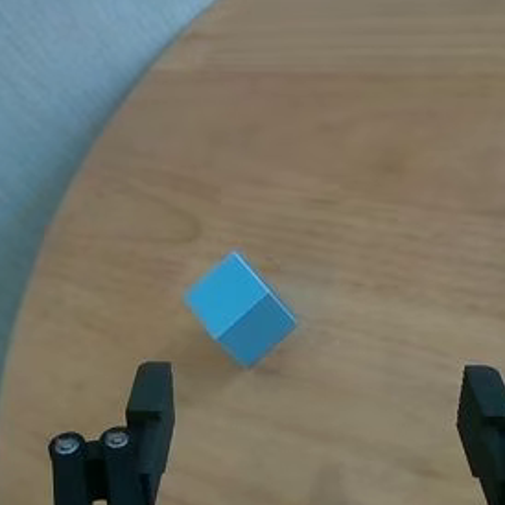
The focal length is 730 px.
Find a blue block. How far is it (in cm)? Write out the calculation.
Pixel: (236, 306)
Endpoints: (207, 275), (271, 346)
Apparent size = √((271 − 207)² + (346 − 275)²) = 96 px
Actual size ≈ 4.1 cm
Depth = focal length × actual size / apparent size = 730 × 4.1 / 96 = 31.2 cm
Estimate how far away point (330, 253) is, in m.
0.329
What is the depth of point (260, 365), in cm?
31.1
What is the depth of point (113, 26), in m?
0.458
